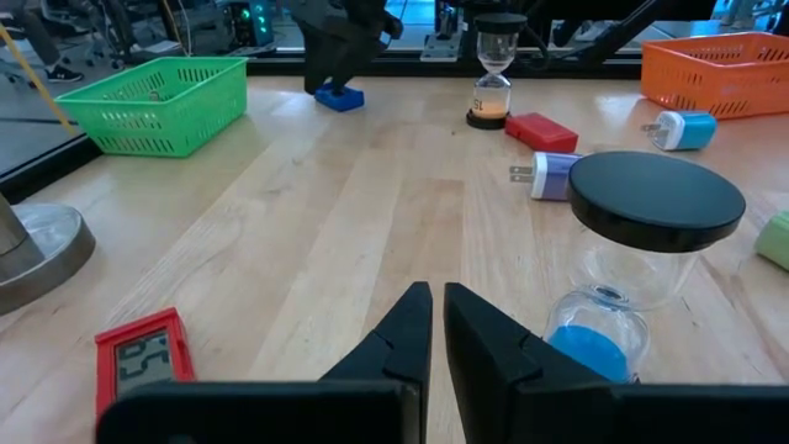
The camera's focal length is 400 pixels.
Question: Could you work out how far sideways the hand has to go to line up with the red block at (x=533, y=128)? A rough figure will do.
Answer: 11 cm to the right.

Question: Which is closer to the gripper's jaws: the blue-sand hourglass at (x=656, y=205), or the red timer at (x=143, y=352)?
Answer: The blue-sand hourglass.

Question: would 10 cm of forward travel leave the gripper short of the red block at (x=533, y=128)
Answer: Yes.

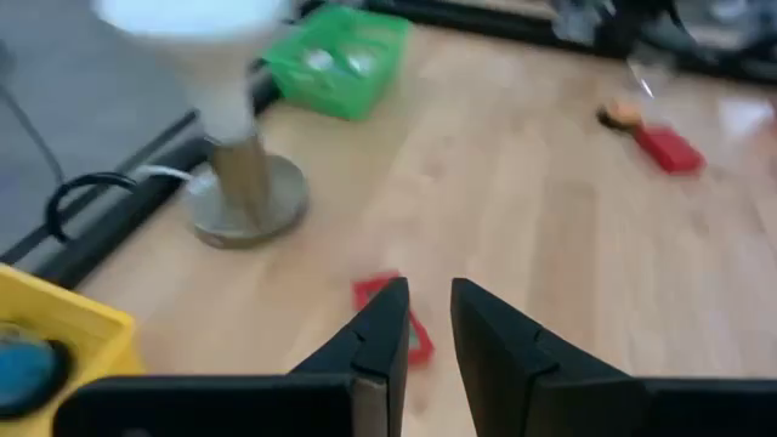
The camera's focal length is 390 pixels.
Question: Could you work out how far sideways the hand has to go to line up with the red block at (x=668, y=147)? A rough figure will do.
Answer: 26 cm to the right.

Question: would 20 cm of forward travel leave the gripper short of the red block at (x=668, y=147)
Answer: Yes.

